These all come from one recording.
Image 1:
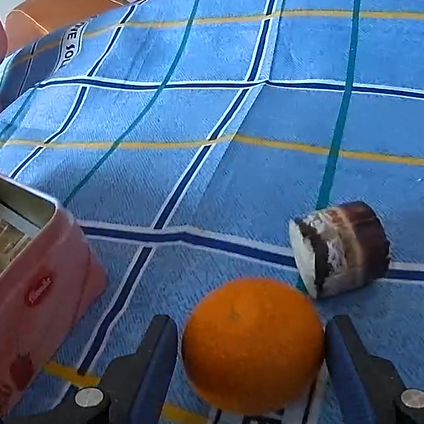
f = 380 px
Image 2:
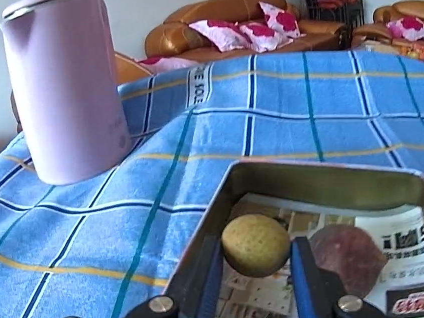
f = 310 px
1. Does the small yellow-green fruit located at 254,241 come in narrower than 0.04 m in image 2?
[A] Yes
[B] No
[A]
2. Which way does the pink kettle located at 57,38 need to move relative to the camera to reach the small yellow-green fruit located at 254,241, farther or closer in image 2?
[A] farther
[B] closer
[B]
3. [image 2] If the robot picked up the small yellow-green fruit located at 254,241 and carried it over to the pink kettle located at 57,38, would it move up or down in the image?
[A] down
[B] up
[B]
